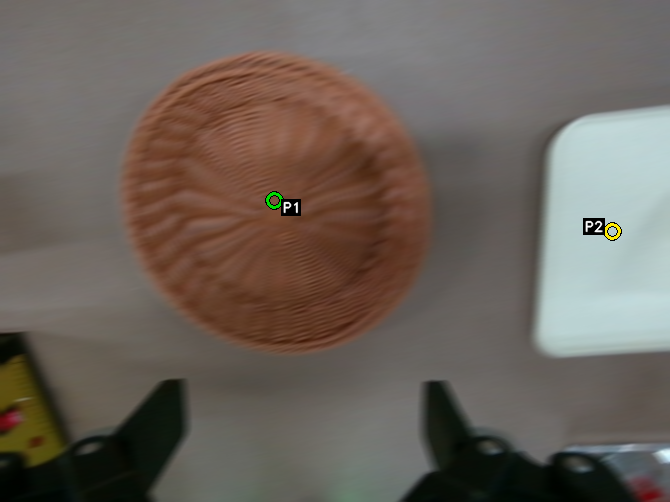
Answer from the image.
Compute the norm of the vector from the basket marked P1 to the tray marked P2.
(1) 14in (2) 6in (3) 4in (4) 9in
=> 1
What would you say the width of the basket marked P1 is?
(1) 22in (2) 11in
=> 2
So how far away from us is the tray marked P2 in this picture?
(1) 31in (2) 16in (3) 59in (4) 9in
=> 2
